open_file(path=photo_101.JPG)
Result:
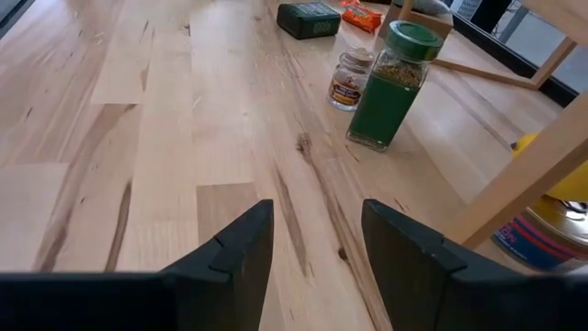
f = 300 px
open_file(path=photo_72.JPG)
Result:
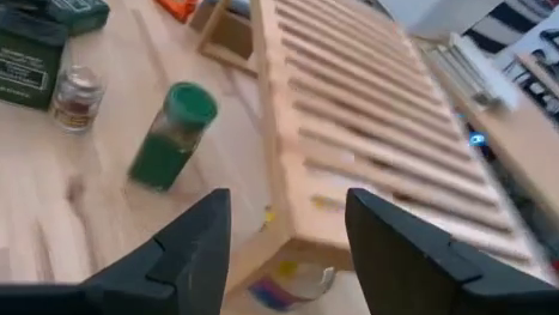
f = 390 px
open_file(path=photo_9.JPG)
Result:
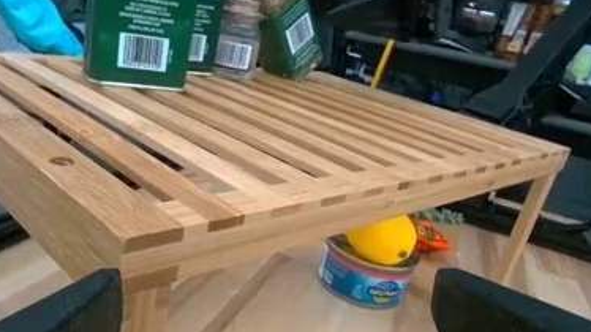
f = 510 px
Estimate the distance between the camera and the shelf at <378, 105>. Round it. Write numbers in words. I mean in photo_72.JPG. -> Thirty-six centimetres
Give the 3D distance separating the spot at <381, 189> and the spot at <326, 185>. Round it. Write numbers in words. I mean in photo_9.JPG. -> Three centimetres
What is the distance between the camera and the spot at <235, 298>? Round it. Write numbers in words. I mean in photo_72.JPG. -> Thirty-five centimetres
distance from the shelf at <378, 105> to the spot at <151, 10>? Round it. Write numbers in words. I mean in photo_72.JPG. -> Thirty-seven centimetres
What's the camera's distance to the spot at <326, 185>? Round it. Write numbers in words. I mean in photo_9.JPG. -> Twenty centimetres
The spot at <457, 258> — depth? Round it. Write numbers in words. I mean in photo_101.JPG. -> Six centimetres
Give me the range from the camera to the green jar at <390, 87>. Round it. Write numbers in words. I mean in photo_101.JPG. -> Twenty-four centimetres
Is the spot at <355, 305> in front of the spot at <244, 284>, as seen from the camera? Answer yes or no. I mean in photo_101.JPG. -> No
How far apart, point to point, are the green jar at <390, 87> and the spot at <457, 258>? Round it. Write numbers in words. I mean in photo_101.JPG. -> Twenty-one centimetres
